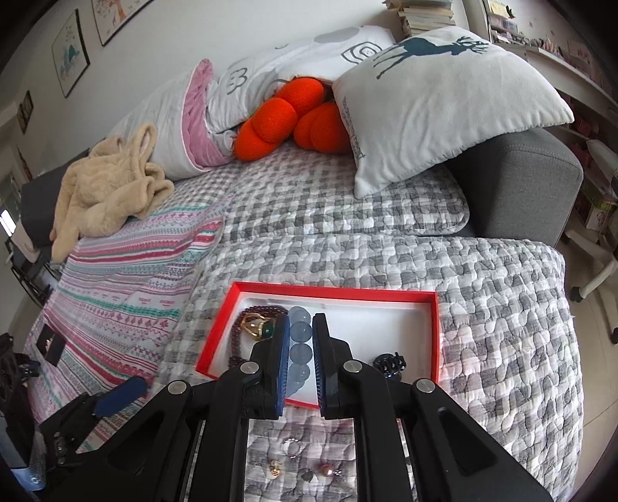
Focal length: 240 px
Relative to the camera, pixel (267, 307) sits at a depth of 0.21 m.
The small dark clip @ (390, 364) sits 0.14 m from the camera.
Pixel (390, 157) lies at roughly 0.31 m from the camera.
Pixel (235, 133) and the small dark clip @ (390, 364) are 0.82 m apart.
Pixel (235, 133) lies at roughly 0.72 m from the camera.
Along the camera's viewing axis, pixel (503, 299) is 0.18 m out.
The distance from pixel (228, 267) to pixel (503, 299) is 0.35 m.
